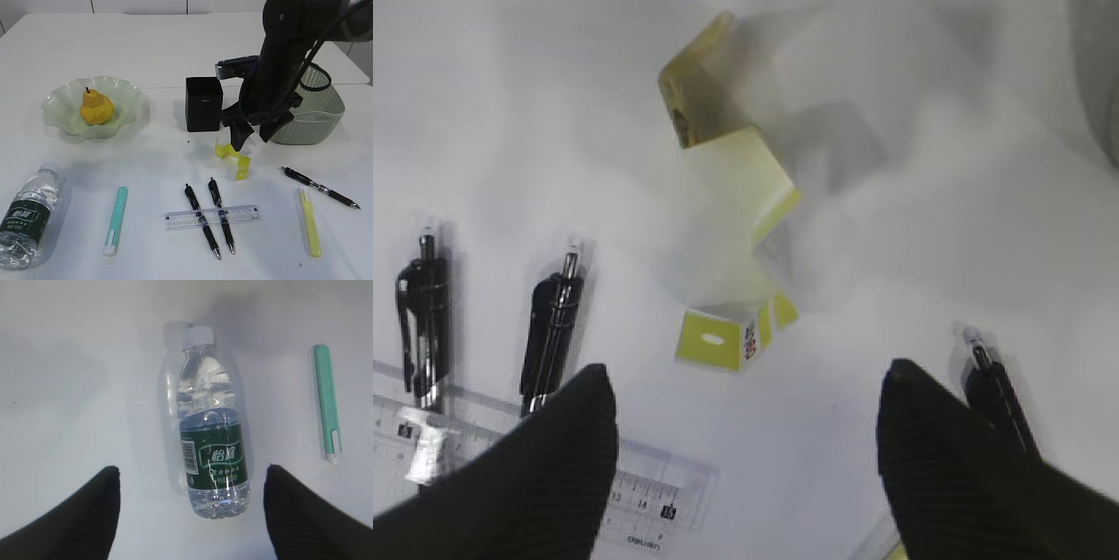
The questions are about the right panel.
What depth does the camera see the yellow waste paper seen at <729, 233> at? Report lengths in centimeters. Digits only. 20.0
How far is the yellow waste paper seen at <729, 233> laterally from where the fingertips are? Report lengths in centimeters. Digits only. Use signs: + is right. -0.3
